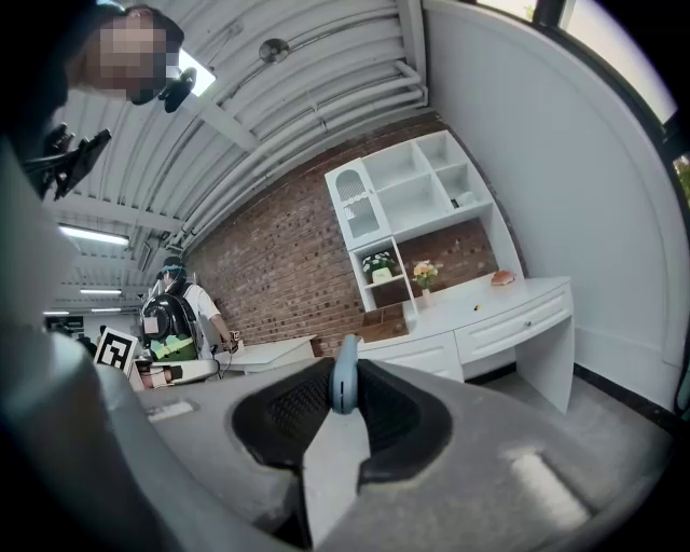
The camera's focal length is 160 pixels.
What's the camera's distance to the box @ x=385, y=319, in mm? 673
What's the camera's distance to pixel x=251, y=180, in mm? 1580
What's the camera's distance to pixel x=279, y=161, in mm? 1500
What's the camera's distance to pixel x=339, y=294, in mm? 1382
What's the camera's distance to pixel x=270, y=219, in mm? 1682
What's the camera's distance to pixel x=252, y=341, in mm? 1668
